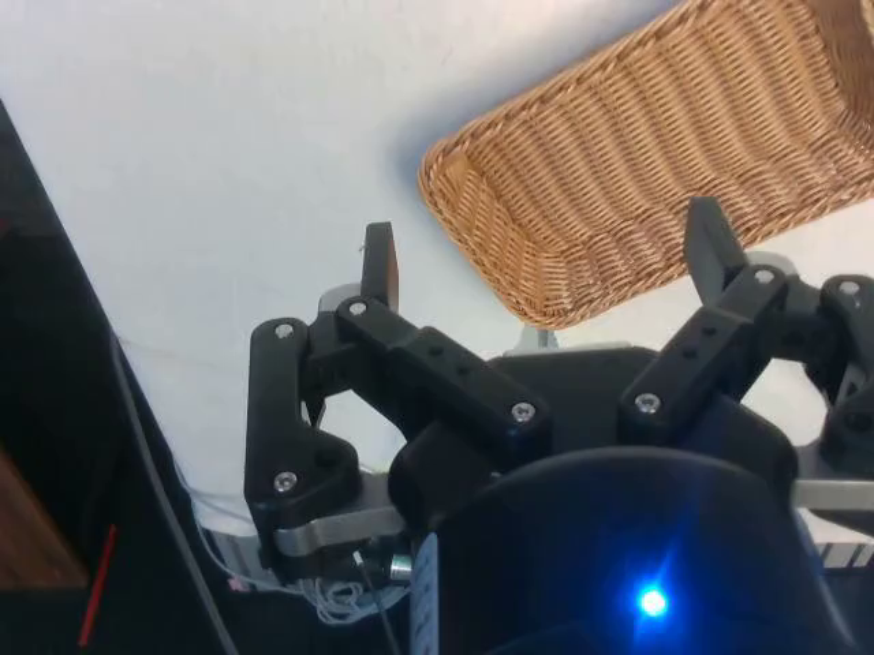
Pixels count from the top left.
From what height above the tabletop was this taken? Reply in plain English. It's 52.8cm up.
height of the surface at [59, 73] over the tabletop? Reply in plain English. It's 0.0cm up.
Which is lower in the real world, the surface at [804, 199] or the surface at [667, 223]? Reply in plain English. The surface at [667, 223] is lower.
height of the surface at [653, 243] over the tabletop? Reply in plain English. Its height is 3.3cm.
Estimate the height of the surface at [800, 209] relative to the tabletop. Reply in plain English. Its height is 5.3cm.
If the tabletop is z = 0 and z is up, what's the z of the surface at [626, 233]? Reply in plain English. Its height is 1.8cm.
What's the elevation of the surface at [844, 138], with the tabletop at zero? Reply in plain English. It's 2.1cm up.
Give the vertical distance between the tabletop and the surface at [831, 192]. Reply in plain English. It's 5.0cm up.
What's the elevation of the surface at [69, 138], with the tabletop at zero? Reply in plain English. It's 0.0cm up.
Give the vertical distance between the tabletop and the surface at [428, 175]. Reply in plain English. Its height is 6.4cm.
